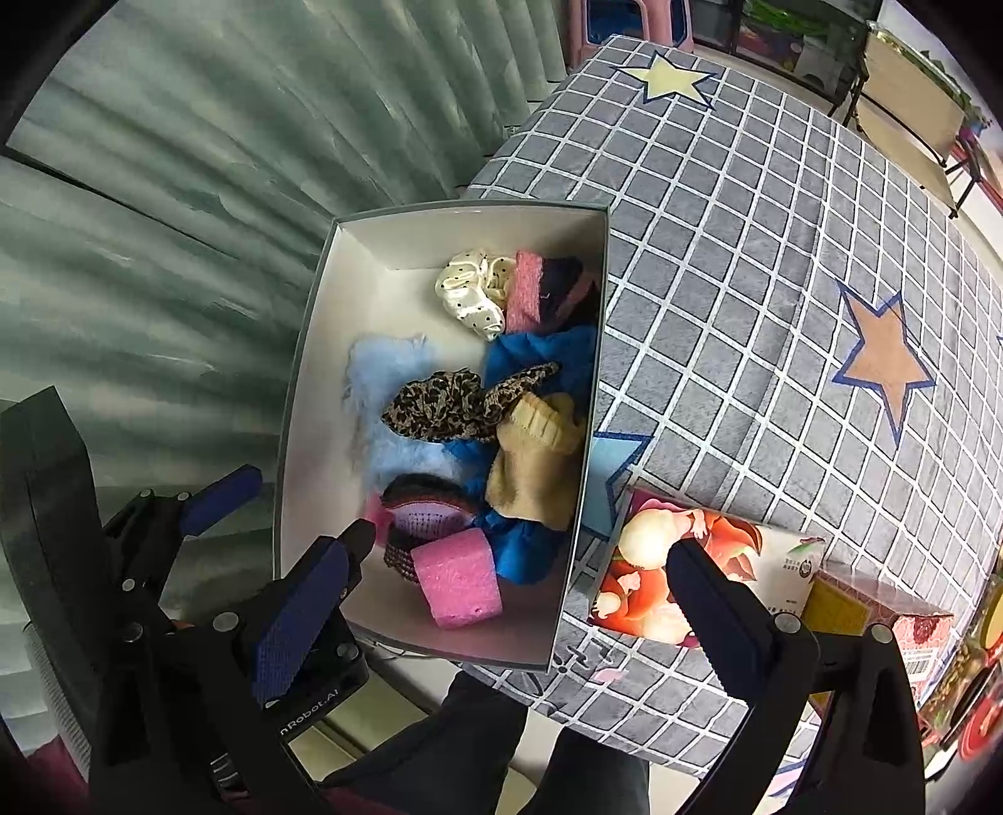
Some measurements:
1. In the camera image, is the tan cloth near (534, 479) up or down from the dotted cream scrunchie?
down
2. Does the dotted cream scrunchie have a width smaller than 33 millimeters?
No
